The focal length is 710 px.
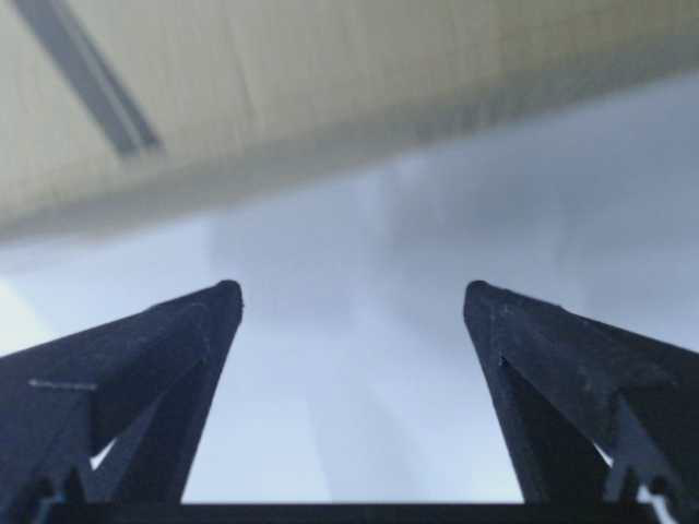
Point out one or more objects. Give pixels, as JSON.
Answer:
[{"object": "box", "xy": [273, 98]}]

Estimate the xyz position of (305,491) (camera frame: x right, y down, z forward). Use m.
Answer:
(-0.015, 0.082, 0.266)

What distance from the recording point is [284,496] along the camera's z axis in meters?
0.267

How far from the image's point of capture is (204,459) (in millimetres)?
268

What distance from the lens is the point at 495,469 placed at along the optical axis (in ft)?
0.847

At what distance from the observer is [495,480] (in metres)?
0.258

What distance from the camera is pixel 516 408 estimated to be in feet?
0.460

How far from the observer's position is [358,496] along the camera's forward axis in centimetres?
26.4

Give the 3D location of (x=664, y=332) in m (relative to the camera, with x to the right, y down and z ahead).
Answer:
(0.111, 0.021, 0.246)

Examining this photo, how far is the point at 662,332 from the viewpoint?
247mm

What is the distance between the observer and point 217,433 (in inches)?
10.48
